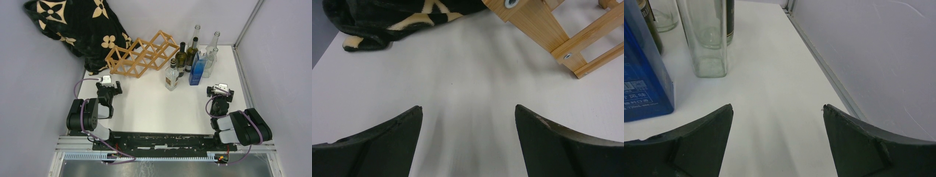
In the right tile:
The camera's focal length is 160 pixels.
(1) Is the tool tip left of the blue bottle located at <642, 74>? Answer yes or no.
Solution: no
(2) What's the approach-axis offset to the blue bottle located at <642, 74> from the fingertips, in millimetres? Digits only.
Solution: 29
